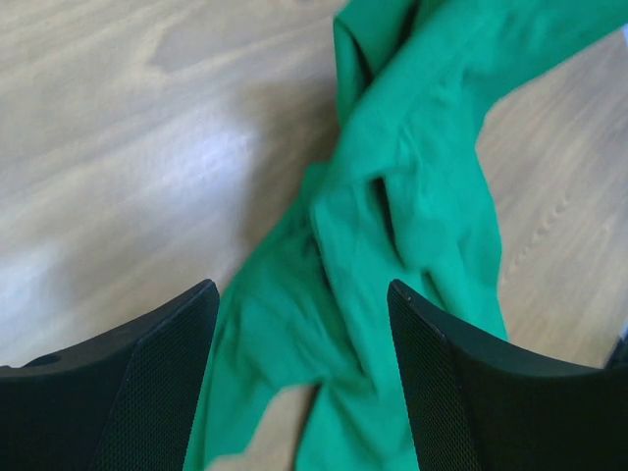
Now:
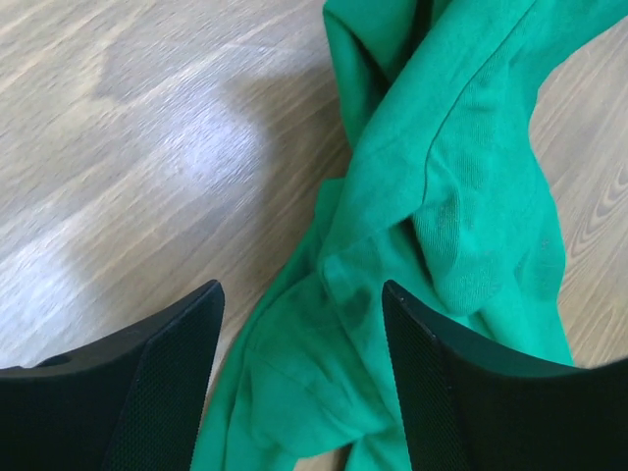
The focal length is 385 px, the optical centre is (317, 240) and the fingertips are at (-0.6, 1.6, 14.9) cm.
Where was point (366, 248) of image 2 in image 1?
[348, 195]
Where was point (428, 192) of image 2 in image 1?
[398, 156]
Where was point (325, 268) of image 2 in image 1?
[315, 210]
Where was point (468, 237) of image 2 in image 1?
[423, 201]
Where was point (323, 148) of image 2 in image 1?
[311, 141]
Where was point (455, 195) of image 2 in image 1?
[417, 164]
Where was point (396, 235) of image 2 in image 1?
[370, 192]
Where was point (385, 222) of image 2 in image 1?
[366, 171]
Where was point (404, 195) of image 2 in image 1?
[381, 154]
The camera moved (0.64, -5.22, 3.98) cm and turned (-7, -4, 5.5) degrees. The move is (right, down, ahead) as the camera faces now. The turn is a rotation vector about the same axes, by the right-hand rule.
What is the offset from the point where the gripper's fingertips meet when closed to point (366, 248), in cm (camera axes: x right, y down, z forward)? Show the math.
Match in image 1: (348, 195)
Lens distortion: small
With the camera's turn undone = (348, 195) rotated by (7, 4, -5.5) degrees = (369, 142)
Shift in y = 142 - 248 = -106 px
Pixels from centre = 142 - 240 = -98 px
Depth = (focal length × move down - pixels from centre × move ahead) / shift = (385 × (-5.22) - (-98) × 3.98) / (-106) = (-2009.7 - (-390.04)) / (-106) = -1619.66 / (-106) = 15.3 cm
Right of the camera = (x - centre x) × depth / focal length = (366 - 317) × 15.3 / 385 = 1.9 cm
Down from the camera = (y - centre y) × depth / focal length = (248 - 240) × 15.3 / 385 = 0.3 cm
Offset = (right, down, depth) - fingertips = (1.9, 0.3, 15.3) - (-0.6, 1.6, 14.9) = (2.5, -1.3, 0.4) cm
Between the fingers? maybe
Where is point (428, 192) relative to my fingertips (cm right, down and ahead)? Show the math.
Match in image 1: (398, 156)
Lens distortion: small
With the camera's turn undone = (398, 156) rotated by (7, 4, -5.5) degrees = (419, 94)
Shift in y = 94 - 192 = -98 px
Pixels from centre = 94 - 240 = -146 px
Depth = (focal length × move down - pixels from centre × move ahead) / shift = (385 × (-5.22) - (-146) × 3.98) / (-98) = (-2009.7 - (-581.08)) / (-98) = -1428.62 / (-98) = 14.6 cm
Right of the camera = (x - centre x) × depth / focal length = (428 - 317) × 14.6 / 385 = 4.2 cm
Down from the camera = (y - centre y) × depth / focal length = (192 - 240) × 14.6 / 385 = -1.8 cm
Offset = (right, down, depth) - fingertips = (4.2, -1.8, 14.6) - (-0.6, 1.6, 14.9) = (4.8, -3.4, -0.3) cm
Between the fingers? no
